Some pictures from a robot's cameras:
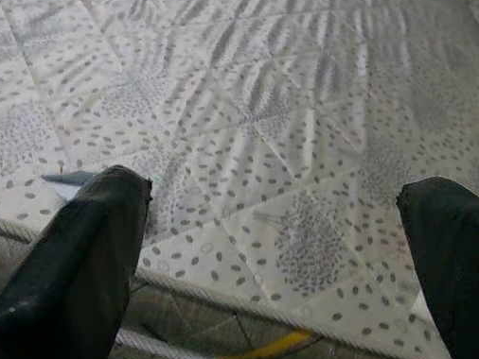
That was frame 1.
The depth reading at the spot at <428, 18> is 73.2 cm.
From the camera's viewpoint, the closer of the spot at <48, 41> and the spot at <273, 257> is the spot at <273, 257>.
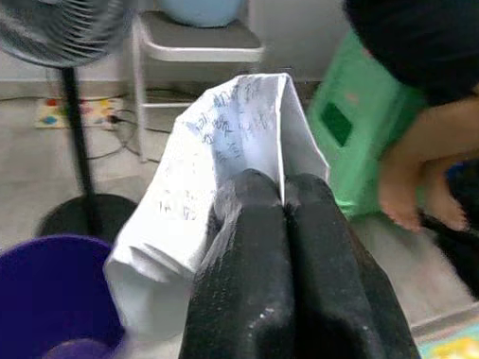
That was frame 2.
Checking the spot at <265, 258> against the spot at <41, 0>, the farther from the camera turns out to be the spot at <41, 0>.
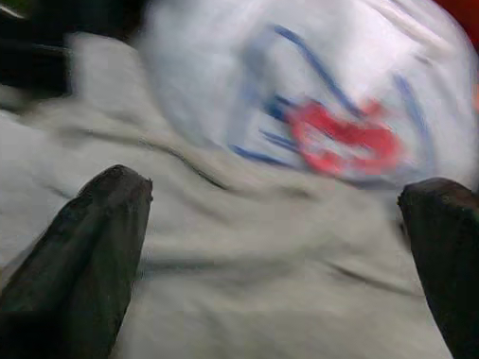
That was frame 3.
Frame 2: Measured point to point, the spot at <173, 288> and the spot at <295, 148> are 5.5 cm apart.
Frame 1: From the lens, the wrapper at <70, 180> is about 35.5 cm away.
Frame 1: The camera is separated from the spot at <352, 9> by 68.9 cm.
